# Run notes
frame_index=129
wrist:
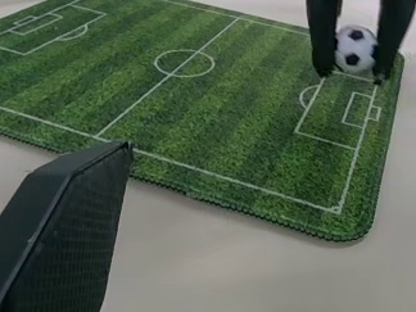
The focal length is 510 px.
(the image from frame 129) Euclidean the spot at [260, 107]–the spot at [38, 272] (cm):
21.5
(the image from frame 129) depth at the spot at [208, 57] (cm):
32.0
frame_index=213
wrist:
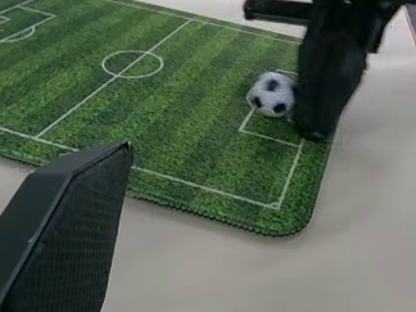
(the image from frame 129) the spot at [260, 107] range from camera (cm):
27.2
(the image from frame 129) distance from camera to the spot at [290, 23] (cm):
39.0
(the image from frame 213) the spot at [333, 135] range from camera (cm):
26.4
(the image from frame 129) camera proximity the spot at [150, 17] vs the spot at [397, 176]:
spot at [397, 176]
